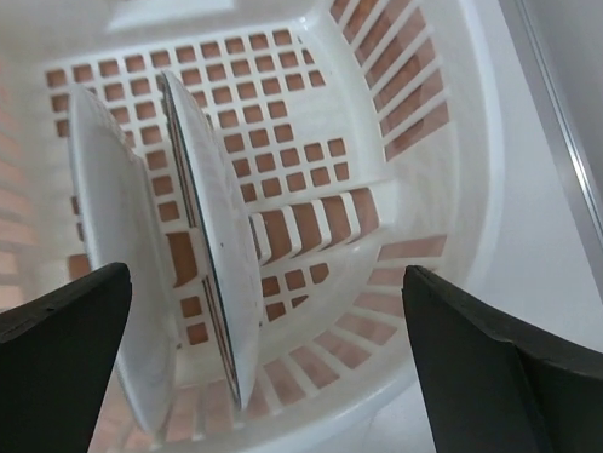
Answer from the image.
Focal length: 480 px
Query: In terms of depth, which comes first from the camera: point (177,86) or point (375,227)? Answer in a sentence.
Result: Of point (177,86) and point (375,227), the one in front from the camera's view is point (177,86).
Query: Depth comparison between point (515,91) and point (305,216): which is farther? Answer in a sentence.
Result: In terms of distance to the camera, between point (515,91) and point (305,216) the larger belongs to point (515,91).
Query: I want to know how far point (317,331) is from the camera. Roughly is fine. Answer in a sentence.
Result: From where the picture was taken, point (317,331) is about 37 centimeters away.
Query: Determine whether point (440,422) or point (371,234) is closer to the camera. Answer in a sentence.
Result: Between point (440,422) and point (371,234), the lens is nearest to point (440,422).
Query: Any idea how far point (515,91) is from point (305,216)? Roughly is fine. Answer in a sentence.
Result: In the real scene, point (515,91) and point (305,216) are separated by 26 centimeters, point to point.
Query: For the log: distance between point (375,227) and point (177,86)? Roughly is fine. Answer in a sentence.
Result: The distance separating point (375,227) and point (177,86) is roughly 20 centimeters.
